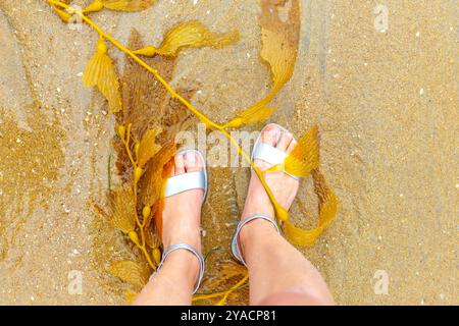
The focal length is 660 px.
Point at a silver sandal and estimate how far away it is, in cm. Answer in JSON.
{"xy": [183, 187], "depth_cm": 115.4}
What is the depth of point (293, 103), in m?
1.13
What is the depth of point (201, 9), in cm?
112.2
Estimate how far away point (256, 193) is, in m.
1.14
